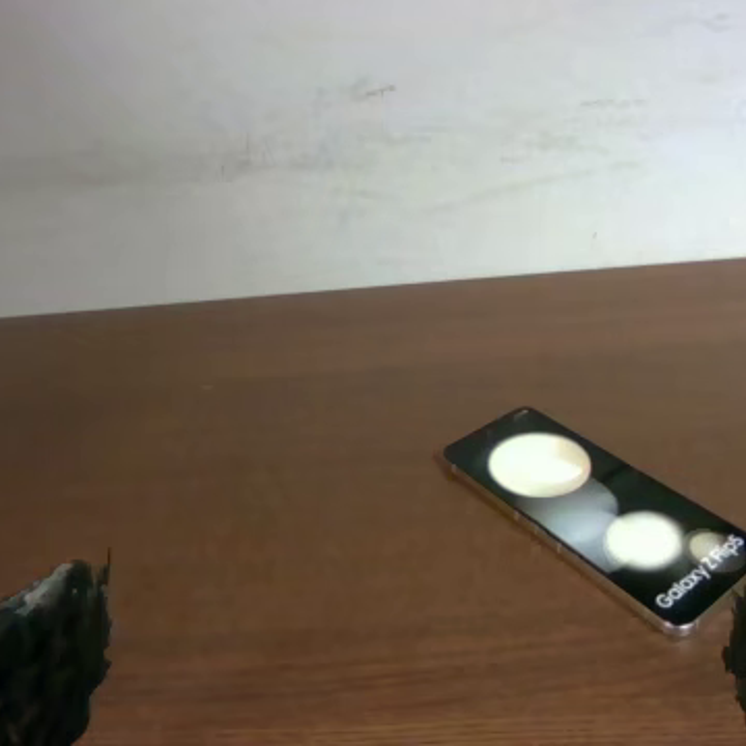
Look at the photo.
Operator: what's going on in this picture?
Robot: a dark rectangular item with pale round shapes and some lettering on top sits on a brown wooden surface in front of a scuffed whitish wall, with dark gripper tips at the bottom edges.
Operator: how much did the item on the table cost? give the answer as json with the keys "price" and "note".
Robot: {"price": null, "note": "can't tell the price from a photo"}
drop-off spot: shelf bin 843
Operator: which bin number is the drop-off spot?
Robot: the drop-off spot is bin 843.
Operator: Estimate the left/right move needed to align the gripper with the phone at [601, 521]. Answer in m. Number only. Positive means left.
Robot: -0.085
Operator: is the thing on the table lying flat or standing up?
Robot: lying flat
